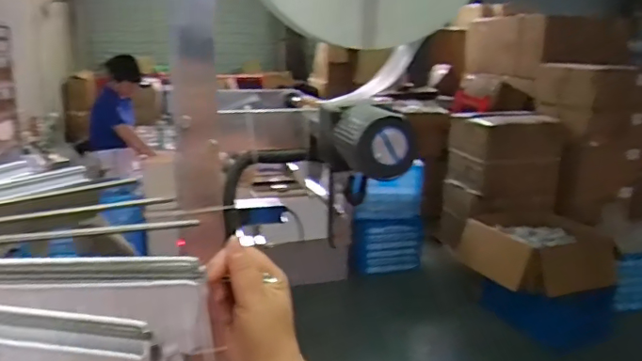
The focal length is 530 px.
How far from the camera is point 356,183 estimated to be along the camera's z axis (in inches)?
22.69

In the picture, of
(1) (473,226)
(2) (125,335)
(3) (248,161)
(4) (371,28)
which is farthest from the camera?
(1) (473,226)

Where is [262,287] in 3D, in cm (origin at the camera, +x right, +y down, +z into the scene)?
(-4.5, 8.2, 41.2)

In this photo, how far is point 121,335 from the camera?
0.328 metres

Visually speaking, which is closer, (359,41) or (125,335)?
(125,335)

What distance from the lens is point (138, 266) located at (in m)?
0.433

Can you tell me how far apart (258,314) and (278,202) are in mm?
489

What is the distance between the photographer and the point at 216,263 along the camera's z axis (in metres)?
0.423

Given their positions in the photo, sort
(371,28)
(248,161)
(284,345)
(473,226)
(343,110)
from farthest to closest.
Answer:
(473,226)
(371,28)
(248,161)
(343,110)
(284,345)

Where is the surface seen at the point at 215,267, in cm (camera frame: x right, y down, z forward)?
(-8.4, 6.9, 42.2)

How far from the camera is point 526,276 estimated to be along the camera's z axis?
2743 millimetres

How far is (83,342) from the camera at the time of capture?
331 millimetres

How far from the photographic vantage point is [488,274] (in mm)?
2793

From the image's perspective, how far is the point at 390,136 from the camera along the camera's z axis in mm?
520

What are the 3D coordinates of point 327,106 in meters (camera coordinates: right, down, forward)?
(0.007, -0.081, 0.588)

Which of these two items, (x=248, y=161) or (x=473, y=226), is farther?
(x=473, y=226)

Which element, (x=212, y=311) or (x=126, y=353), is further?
(x=212, y=311)

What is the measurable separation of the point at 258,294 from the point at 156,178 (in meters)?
1.151

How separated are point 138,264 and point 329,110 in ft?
0.855

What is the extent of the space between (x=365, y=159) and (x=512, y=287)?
247.7cm

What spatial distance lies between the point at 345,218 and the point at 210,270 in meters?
0.300

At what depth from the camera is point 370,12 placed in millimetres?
790

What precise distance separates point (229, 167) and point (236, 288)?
0.255 m
